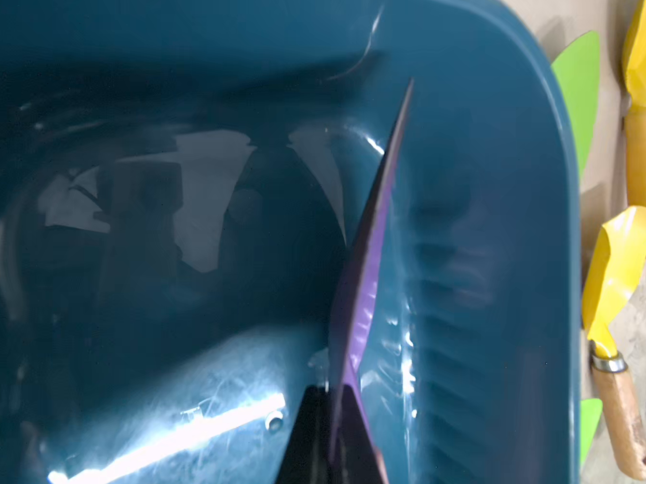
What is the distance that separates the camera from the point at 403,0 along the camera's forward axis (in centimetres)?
6.2

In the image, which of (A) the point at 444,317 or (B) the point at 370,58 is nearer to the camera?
(B) the point at 370,58

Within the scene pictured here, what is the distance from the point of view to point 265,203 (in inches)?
4.38

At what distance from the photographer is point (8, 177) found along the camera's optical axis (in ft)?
0.267

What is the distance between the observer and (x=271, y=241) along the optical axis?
114mm

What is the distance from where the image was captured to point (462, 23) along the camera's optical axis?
0.069 m

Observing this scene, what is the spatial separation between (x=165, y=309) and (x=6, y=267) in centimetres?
3.9

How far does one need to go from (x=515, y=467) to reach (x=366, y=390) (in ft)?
0.191

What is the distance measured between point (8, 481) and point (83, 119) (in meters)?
0.089

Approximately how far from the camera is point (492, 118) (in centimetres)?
9.2

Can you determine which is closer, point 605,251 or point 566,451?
point 566,451

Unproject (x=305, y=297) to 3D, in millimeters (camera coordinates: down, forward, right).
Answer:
(19, 123, -6)

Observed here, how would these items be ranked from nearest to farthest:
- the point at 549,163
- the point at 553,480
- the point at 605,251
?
the point at 549,163, the point at 553,480, the point at 605,251

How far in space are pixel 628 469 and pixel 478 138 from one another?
300 millimetres

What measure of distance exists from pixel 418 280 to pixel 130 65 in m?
0.121

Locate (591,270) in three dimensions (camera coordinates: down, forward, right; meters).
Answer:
(0.018, 0.218, 0.184)

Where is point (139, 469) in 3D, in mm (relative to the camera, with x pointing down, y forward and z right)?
(66, 107, -57)

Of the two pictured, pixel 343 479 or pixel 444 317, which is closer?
pixel 343 479

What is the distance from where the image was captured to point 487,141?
3.83 inches

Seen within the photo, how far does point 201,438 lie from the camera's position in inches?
4.49

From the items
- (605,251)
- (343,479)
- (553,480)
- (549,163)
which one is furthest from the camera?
(605,251)

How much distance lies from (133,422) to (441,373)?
115mm

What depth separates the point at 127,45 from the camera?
6.4 cm
